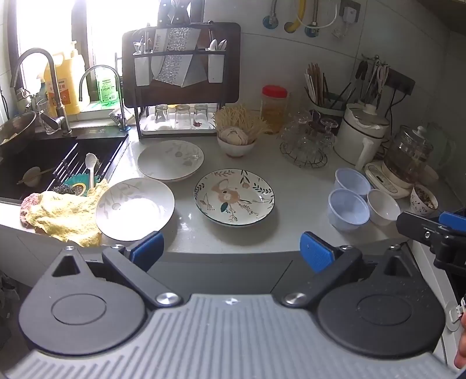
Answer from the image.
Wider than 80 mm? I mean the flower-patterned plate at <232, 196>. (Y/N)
Y
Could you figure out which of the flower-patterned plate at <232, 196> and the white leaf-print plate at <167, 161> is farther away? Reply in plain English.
In terms of distance to the camera, between the flower-patterned plate at <232, 196> and the white leaf-print plate at <167, 161> the larger belongs to the white leaf-print plate.
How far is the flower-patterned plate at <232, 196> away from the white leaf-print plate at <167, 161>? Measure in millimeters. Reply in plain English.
distance from the flower-patterned plate at <232, 196> to the white leaf-print plate at <167, 161> is roughly 228 mm
